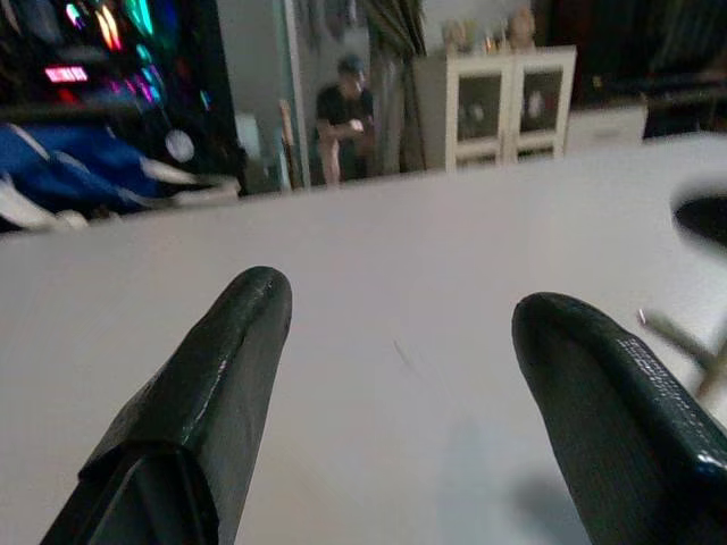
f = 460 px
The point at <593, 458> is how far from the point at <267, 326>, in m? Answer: About 0.061 m.
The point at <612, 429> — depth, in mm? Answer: About 69 mm from the camera.
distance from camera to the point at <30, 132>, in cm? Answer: 69.5 cm.
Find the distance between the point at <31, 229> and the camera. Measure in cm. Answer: Maybe 65.8 cm.
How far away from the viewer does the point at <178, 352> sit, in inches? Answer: I'd say 2.8 in.
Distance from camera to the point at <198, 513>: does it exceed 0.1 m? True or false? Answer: False
